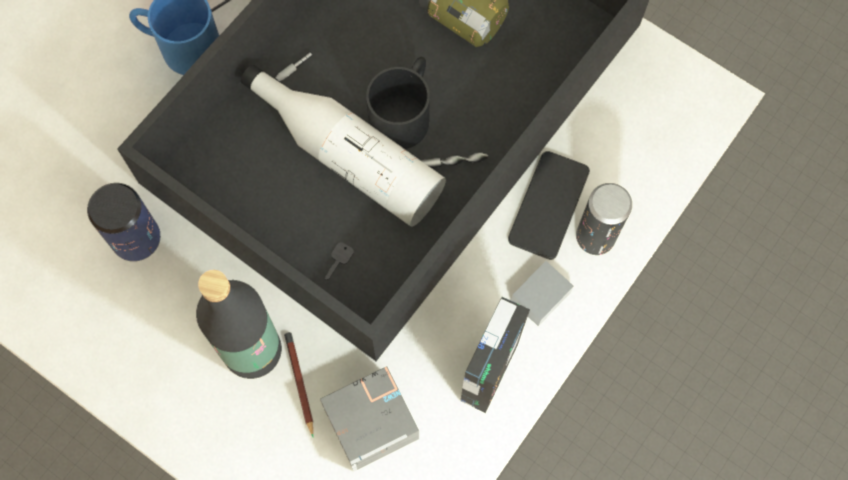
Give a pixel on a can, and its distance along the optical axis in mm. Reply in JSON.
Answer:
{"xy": [124, 221], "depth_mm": 1437}

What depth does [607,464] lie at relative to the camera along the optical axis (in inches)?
83.08

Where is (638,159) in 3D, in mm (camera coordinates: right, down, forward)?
(288, -108, 1596)

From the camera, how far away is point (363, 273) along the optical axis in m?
1.54

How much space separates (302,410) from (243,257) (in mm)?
208

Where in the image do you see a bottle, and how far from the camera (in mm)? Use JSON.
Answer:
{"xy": [352, 148], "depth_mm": 1516}

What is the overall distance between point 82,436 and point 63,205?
2.265ft

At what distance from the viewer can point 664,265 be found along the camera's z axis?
2226 millimetres

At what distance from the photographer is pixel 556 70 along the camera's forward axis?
1634 millimetres

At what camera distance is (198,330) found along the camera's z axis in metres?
1.52

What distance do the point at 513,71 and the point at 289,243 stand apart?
38.8 centimetres

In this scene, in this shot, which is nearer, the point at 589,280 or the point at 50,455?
the point at 589,280

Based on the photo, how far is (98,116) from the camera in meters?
1.61

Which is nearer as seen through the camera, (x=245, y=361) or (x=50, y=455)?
(x=245, y=361)

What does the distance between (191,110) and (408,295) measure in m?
0.39

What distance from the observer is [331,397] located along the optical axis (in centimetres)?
142.7

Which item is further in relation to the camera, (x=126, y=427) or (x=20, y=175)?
(x=20, y=175)

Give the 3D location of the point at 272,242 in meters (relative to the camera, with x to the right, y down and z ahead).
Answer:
(-0.198, 0.003, 1.555)

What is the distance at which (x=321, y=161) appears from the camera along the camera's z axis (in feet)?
5.09
